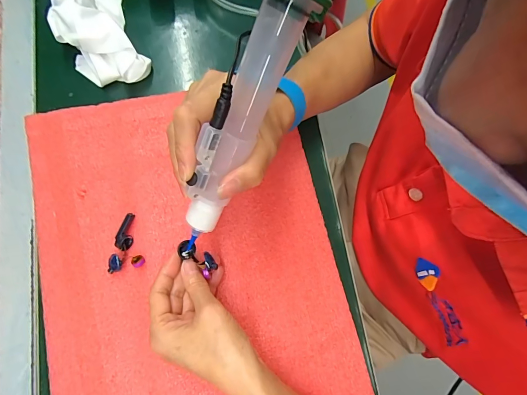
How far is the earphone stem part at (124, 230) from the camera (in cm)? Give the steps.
Endpoints: (127, 213), (123, 251)
Physical span ~ 3.5 cm
Span in pixels = sqrt((127 - 123)**2 + (251 - 213)**2) = 38 px
Focal length ~ 320 px
Distance from the camera = focal length * physical span / span in pixels = 320 * 3.5 / 38 = 29.5 cm
